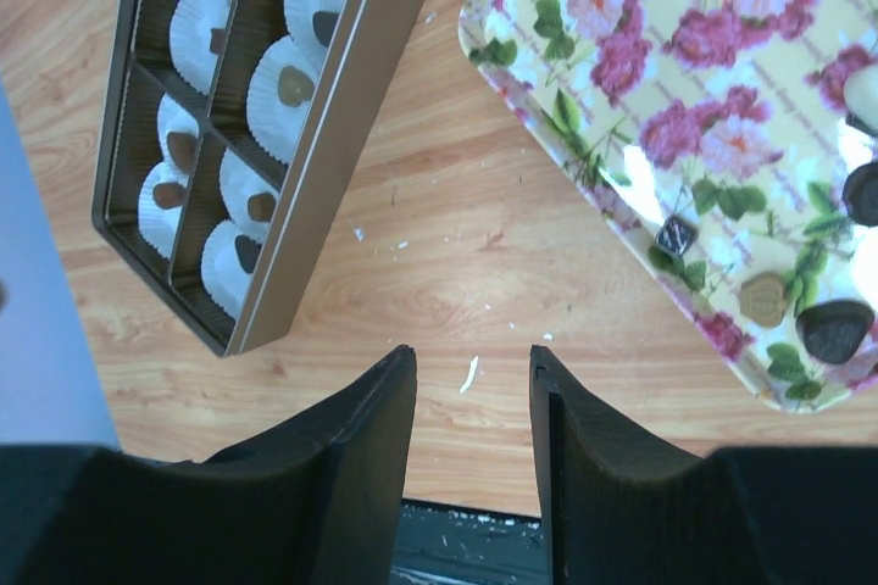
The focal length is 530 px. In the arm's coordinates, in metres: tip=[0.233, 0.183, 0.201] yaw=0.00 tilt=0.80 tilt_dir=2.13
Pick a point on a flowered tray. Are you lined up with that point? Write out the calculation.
Flowered tray: at (760, 209)
Going straight down, the gripper lands at: (636, 264)
Gap right in the picture ~ 0.063 m
Gap up in the picture ~ 0.035 m
Picture right, in the arm's axes = (cos(yaw), sin(yaw)) = (cos(0.00), sin(0.00)) = (1.000, 0.000)
Picture up, in the arm's axes = (-sin(yaw), cos(yaw)) = (0.000, 1.000)
Move = gap right * picture right + gap up * picture up = 0.063 * (1.000, 0.000) + 0.035 * (0.000, 1.000) = (0.063, 0.035) m
Goal = tip + move = (0.233, 0.183) + (0.063, 0.035) = (0.296, 0.218) m
Distance to move = sqrt(0.063**2 + 0.035**2) = 0.072 m
Lined up (within 0.02 m)? 0.072 >= 0.02, so no
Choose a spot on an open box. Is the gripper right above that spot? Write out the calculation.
Open box: at (316, 171)
Going straight down, the gripper lands at: (636, 264)
Gap right in the picture ~ -0.207 m
Gap up in the picture ~ 0.055 m
Picture right, in the arm's axes = (cos(yaw), sin(yaw)) = (cos(0.00), sin(0.00)) = (1.000, 0.000)
Picture up, in the arm's axes = (-sin(yaw), cos(yaw)) = (0.000, 1.000)
Move = gap right * picture right + gap up * picture up = -0.207 * (1.000, 0.000) + 0.055 * (0.000, 1.000) = (-0.207, 0.055) m
Goal = tip + move = (0.233, 0.183) + (-0.207, 0.055) = (0.026, 0.238) m
Distance to move = sqrt((-0.207)**2 + 0.055**2) = 0.214 m
Lined up (within 0.02 m)? 0.214 >= 0.02, so no
